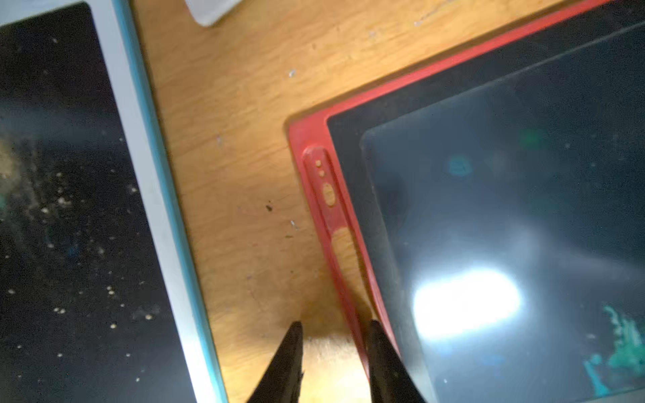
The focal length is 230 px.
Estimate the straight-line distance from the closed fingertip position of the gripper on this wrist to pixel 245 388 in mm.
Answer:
45

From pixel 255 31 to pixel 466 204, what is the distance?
0.314 feet

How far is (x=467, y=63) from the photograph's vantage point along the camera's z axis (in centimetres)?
7.7

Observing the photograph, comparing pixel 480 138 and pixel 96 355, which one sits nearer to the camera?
pixel 480 138

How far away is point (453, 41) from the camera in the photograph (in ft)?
0.25

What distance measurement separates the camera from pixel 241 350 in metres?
0.10

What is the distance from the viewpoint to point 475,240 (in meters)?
0.08

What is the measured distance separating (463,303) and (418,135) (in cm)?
6.2

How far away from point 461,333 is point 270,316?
75 millimetres

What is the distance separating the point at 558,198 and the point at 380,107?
2.75 inches

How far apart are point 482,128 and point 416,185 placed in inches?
1.15

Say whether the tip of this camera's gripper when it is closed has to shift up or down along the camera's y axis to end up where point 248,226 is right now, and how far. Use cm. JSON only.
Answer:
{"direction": "up", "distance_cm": 4.2}

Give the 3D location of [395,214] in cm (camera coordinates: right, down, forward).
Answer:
(2.4, 0.4, 8.3)

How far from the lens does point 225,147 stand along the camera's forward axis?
0.09 m

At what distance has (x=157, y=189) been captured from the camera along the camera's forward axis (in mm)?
87

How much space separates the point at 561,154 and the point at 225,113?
0.397 feet

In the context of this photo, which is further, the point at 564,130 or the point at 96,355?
the point at 96,355

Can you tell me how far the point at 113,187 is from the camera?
89mm

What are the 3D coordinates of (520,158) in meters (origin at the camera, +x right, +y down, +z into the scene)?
(0.067, -0.015, 0.080)

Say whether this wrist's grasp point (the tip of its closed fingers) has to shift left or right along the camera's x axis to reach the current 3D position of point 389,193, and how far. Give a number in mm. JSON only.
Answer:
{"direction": "right", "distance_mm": 22}

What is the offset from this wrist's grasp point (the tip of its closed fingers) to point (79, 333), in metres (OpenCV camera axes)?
(-0.111, 0.004, 0.004)

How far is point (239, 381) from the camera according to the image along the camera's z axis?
0.10 m

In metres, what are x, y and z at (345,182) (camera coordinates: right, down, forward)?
(0.006, -0.007, 0.083)

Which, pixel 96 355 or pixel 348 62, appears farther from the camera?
pixel 96 355

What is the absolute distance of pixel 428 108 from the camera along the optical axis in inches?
3.12
